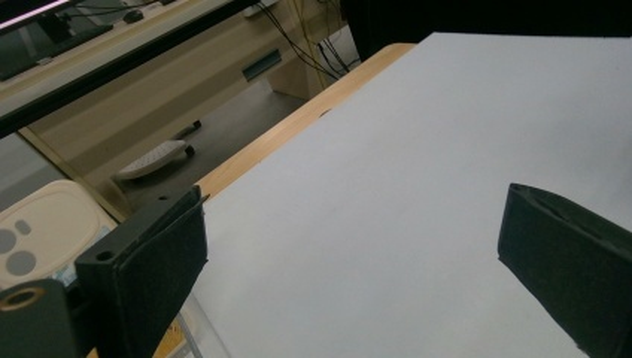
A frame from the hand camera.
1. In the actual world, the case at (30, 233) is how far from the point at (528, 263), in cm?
Close to 31.6cm.
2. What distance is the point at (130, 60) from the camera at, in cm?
Approximately 92.5cm.
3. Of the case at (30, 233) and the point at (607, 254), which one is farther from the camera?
The case at (30, 233) is farther.
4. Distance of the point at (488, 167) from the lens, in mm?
Estimated at 314mm.
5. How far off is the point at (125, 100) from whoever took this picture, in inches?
49.0in from the camera.
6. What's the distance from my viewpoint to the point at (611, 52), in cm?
About 37.5cm from the camera.
